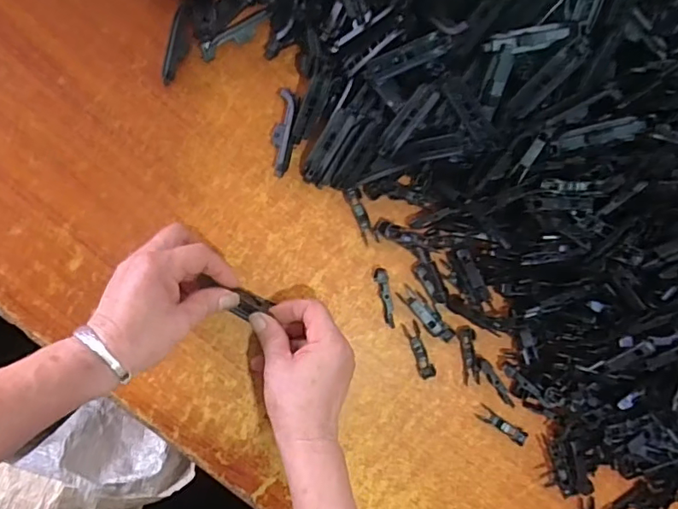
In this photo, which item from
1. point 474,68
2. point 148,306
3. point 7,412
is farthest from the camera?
point 474,68

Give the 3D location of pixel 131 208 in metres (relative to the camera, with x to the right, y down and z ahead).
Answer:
(-0.181, -0.040, 0.456)

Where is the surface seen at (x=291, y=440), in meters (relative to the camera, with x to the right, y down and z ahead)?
(-0.035, 0.138, 0.388)

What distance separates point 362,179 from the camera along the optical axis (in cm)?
46.9

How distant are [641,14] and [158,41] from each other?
40.0 cm

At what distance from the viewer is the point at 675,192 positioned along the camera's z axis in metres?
0.426

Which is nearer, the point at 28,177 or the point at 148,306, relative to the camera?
the point at 148,306

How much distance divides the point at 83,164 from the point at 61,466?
279 mm

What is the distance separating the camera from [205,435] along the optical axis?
469 mm

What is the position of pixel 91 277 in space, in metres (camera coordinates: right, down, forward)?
(-0.214, 0.020, 0.453)

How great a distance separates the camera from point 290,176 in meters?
0.476

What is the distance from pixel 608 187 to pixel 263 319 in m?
0.312

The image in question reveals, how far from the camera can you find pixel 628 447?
472 mm

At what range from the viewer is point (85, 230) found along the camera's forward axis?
45.0cm

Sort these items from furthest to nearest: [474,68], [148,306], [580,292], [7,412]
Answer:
[580,292] > [474,68] > [148,306] > [7,412]

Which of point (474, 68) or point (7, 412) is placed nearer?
point (7, 412)

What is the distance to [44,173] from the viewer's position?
1.454 ft

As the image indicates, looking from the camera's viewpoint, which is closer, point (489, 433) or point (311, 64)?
point (311, 64)

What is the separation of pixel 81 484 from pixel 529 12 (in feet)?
1.826

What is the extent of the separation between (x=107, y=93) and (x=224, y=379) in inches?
10.66

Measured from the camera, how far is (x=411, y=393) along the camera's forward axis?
0.498m

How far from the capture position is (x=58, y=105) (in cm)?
44.4

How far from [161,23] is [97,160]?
5.18 inches
